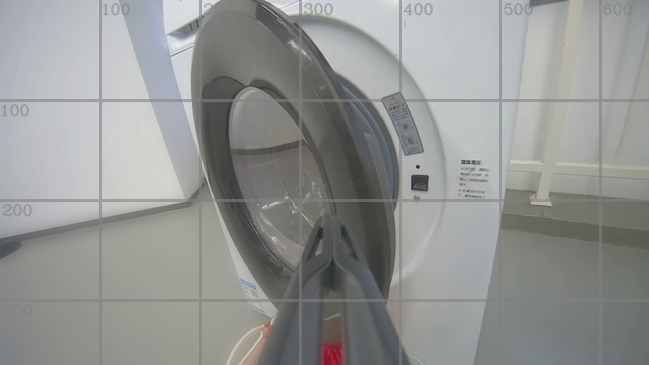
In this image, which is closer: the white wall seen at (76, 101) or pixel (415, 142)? pixel (415, 142)
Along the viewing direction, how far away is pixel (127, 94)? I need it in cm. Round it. 127 cm
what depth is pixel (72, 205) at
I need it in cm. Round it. 140 cm
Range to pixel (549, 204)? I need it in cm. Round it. 83 cm
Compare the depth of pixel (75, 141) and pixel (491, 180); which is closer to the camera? pixel (491, 180)
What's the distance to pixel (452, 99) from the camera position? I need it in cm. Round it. 26 cm
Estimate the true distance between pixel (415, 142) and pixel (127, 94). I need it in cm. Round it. 156 cm
